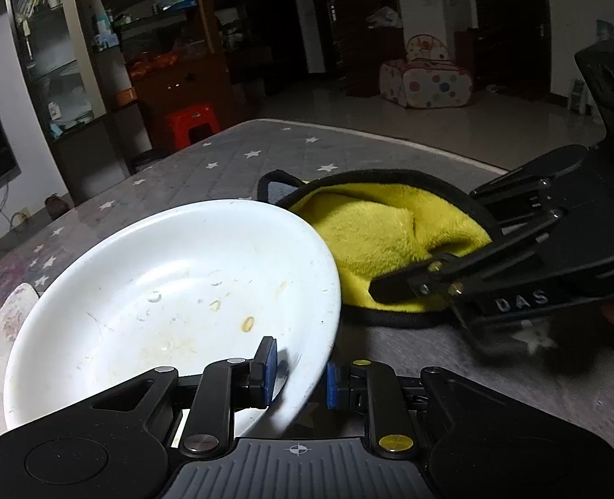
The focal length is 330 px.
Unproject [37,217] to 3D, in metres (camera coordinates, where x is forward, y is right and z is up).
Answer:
(1.557, -1.681, 0.229)

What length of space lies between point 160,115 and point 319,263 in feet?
7.376

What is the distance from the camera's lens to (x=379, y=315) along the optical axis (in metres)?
0.181

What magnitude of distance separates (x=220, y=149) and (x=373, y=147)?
236 millimetres

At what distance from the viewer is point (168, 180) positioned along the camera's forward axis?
42.4 cm

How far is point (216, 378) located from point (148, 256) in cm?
15.1

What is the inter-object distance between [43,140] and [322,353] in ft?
7.456

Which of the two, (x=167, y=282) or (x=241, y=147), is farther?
(x=241, y=147)

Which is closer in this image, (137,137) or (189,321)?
(189,321)

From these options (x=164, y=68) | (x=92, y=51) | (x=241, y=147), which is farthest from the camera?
(x=164, y=68)

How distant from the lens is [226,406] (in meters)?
0.071

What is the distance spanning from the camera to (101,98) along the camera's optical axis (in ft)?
4.581

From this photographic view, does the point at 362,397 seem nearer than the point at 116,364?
Yes

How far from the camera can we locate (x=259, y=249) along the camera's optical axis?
0.193 m

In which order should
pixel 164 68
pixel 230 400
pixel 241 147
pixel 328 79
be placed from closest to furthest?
pixel 230 400 < pixel 241 147 < pixel 164 68 < pixel 328 79

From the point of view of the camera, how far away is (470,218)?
0.146 m

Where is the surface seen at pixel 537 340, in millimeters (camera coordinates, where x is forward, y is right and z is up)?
(152, 134, -50)

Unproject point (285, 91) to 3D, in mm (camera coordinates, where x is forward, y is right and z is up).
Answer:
(4151, -278, 2152)

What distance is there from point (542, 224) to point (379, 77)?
367.3cm

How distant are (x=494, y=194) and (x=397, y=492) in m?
0.167

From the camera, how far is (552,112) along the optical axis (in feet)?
8.982

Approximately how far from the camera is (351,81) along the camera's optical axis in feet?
11.175

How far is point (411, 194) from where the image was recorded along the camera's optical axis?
0.544 ft
